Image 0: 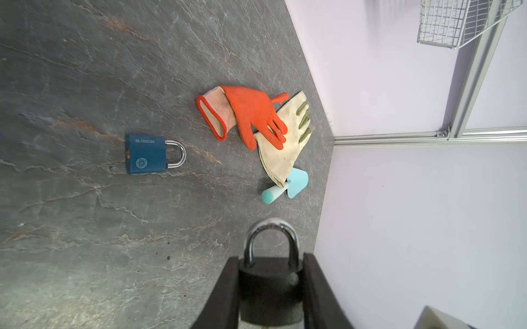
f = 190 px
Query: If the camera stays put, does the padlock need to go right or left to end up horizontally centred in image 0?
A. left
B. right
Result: B
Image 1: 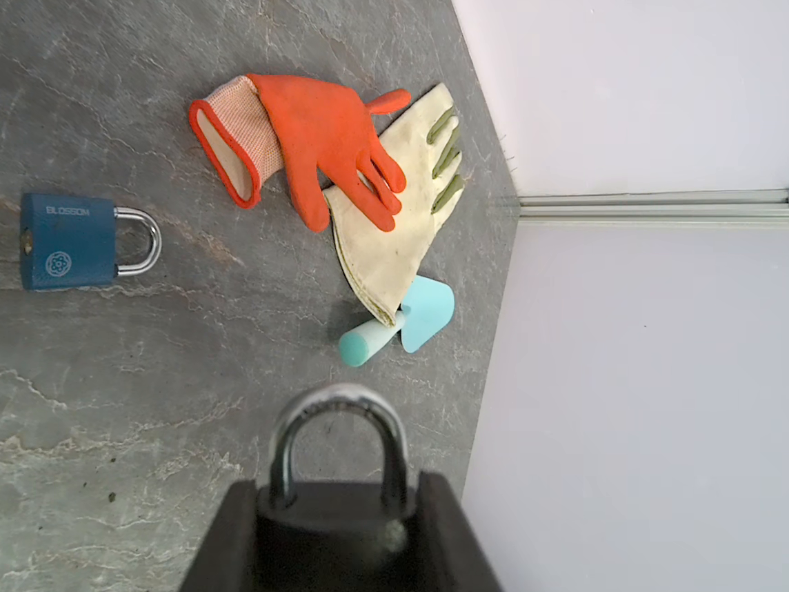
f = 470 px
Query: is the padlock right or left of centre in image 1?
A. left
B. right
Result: A
